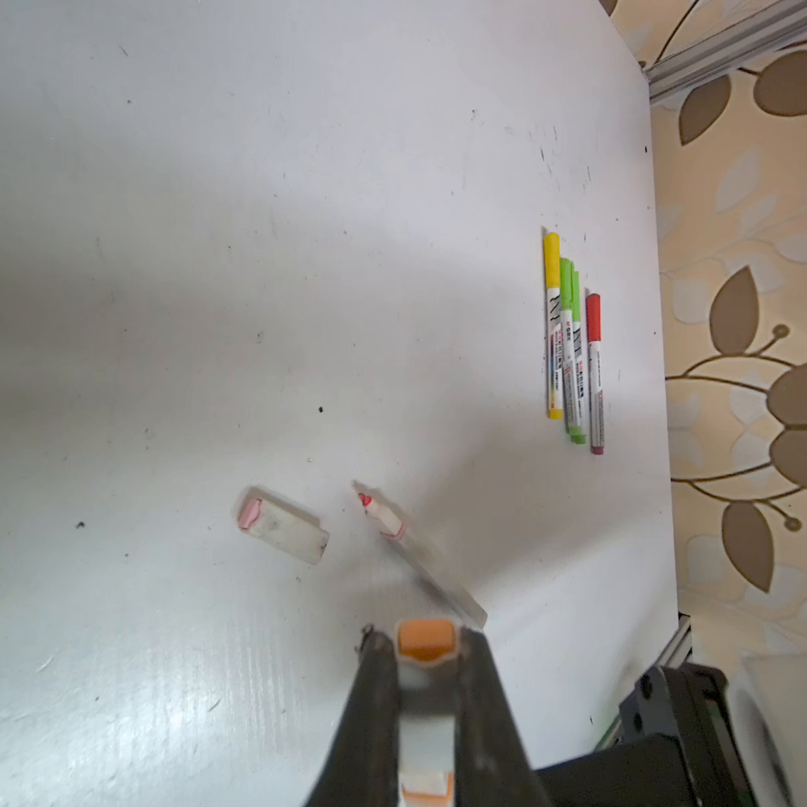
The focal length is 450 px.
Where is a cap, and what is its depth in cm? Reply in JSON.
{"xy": [551, 237], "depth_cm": 36.9}
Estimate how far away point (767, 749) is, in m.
0.097
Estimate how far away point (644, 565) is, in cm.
51.4
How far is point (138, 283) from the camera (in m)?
0.155
